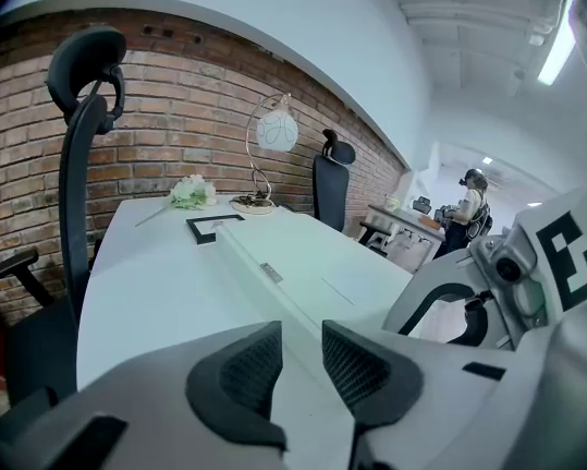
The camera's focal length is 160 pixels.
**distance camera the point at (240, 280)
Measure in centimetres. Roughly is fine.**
23 cm.

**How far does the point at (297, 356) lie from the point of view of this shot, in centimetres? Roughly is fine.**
15 cm.

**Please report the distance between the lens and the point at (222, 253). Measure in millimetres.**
281 mm.

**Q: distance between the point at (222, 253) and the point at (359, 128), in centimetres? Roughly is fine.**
142 cm.

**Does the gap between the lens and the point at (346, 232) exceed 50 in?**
Yes.

